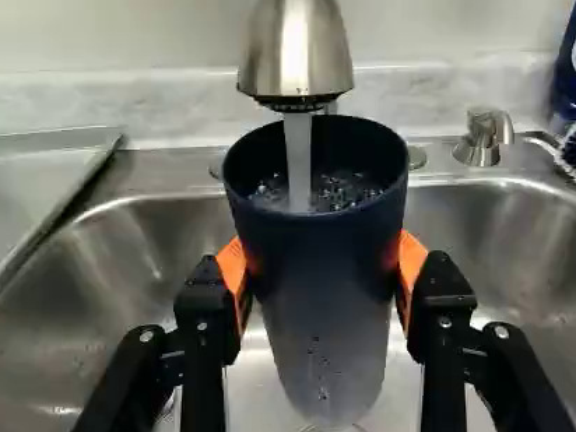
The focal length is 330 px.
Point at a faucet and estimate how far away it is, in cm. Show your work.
Location: (490, 125)
Edges: (476, 165), (496, 109)
Size in the image = sqrt((496 - 476)^2 + (165 - 109)^2) = 59 px
Real size: about 6.5 cm
Distance = focal length * real size / size in the image = 330 * 6.5 / 59 = 36.4 cm
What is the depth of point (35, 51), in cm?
41.1
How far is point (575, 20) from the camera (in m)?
0.38
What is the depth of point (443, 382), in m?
0.10
